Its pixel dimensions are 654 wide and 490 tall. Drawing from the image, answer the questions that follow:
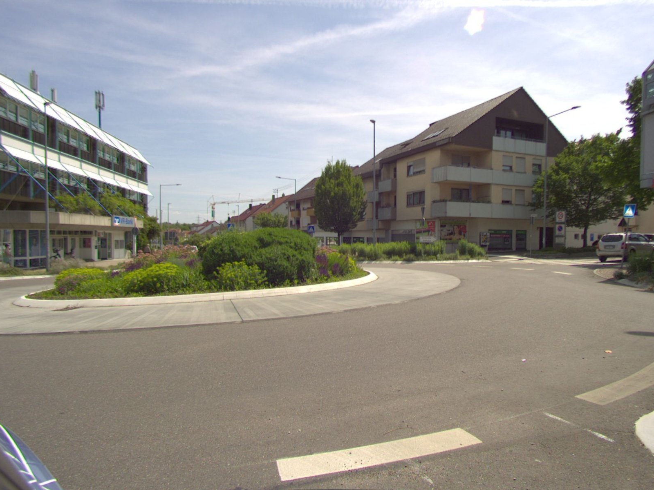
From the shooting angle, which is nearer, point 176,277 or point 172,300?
point 172,300

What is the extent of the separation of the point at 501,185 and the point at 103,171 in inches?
1564

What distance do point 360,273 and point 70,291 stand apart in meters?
9.48

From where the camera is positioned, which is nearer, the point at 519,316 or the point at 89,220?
the point at 519,316

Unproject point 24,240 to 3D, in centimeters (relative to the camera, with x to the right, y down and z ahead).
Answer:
(-2016, -30, 2783)

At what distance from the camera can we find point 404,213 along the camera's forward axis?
127ft

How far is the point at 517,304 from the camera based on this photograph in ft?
28.7

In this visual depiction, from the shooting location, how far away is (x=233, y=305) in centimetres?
949

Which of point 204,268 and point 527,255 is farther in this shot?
point 527,255

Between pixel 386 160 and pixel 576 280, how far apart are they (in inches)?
1135

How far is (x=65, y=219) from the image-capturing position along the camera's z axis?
28.4 metres

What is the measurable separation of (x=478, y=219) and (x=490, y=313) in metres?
29.7

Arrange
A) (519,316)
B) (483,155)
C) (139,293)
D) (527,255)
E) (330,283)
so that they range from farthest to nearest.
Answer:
(483,155) → (527,255) → (330,283) → (139,293) → (519,316)

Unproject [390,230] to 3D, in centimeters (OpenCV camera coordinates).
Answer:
(669, -145, 4233)

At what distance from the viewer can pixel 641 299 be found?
9.12 meters

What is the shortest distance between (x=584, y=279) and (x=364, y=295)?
8.91 m

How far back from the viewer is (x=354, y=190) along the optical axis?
4002 cm

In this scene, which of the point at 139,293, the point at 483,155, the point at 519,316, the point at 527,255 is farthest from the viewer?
the point at 483,155

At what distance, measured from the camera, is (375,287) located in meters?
12.3

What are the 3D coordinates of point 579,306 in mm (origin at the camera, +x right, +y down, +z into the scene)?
(5221, 1240, 8275)

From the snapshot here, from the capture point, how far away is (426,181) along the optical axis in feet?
116

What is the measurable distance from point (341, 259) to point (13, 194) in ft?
94.1

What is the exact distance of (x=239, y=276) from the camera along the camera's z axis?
11.5 meters
